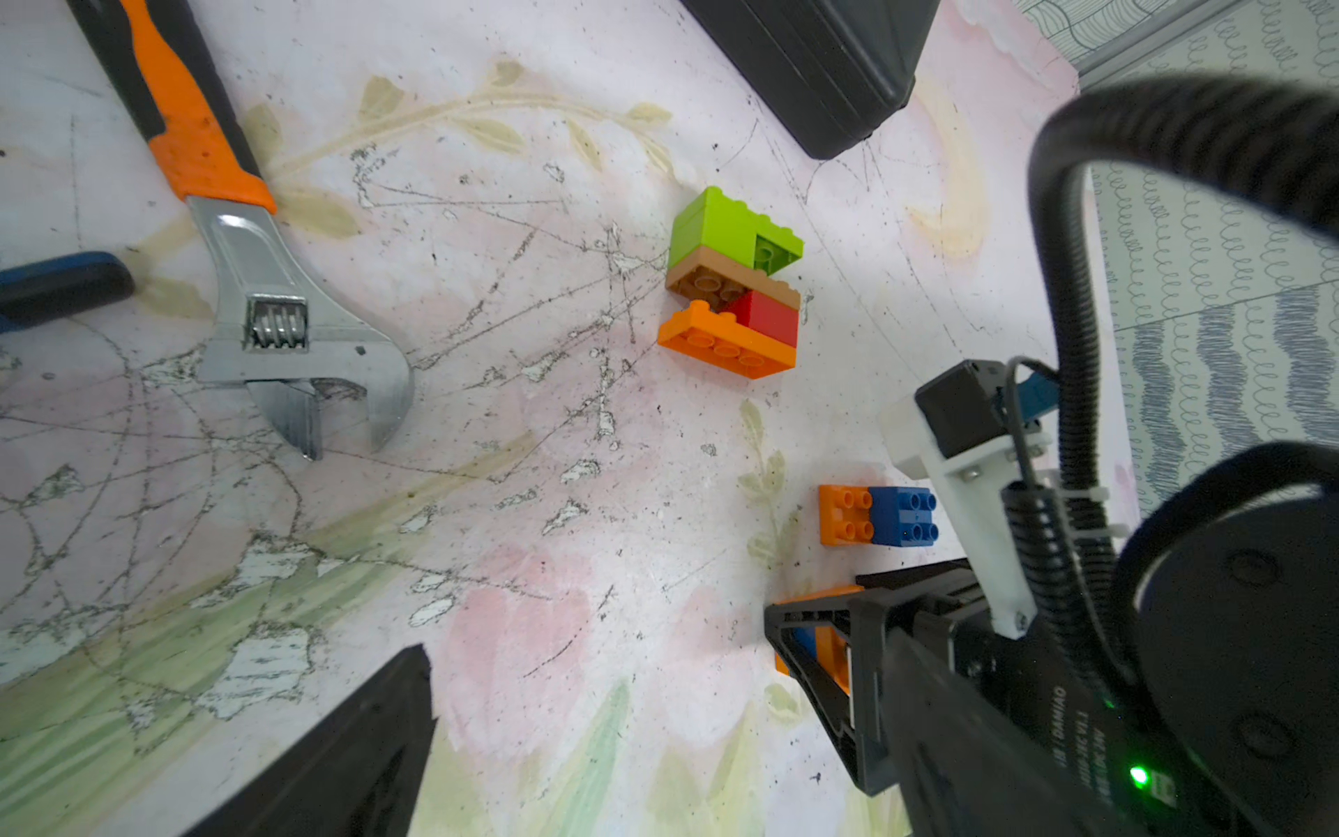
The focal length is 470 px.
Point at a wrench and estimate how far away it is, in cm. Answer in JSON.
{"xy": [290, 338], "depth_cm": 15.1}
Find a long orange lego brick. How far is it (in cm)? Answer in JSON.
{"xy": [704, 335], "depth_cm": 22.0}
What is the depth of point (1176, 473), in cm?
55.8
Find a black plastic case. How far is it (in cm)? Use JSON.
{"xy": [825, 56], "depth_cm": 25.6}
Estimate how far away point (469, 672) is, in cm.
17.3
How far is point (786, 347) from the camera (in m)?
0.233
